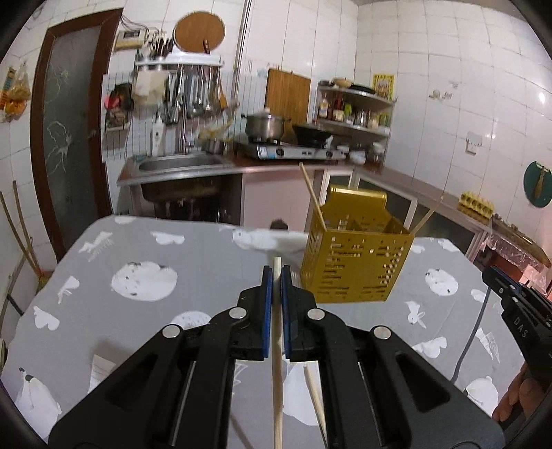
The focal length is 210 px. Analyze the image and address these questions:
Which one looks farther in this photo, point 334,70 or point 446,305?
point 334,70

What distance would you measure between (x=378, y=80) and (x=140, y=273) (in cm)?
234.9

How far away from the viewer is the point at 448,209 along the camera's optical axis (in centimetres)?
94.8

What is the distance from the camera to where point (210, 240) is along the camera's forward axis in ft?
1.390

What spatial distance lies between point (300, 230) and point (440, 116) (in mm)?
1572

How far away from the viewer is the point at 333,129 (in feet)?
6.169

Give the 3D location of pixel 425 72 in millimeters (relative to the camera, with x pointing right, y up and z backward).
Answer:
(1327, 1308, -1184)

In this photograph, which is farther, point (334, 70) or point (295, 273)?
point (334, 70)

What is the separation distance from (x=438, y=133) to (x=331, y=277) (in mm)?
1823

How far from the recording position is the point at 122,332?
19.8cm

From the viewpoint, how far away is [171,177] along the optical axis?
830 mm

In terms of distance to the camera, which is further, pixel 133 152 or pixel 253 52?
pixel 253 52

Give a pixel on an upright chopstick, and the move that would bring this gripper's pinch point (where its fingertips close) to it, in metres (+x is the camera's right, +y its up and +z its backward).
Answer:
[277, 363], offset (0.001, -0.046, 0.029)

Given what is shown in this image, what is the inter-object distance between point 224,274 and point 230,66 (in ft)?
4.874

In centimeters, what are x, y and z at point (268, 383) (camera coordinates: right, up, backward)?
(-0.8, -18.2, -18.6)

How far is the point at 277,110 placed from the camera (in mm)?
1557

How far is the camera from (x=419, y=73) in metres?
1.242

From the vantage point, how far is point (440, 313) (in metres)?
0.280
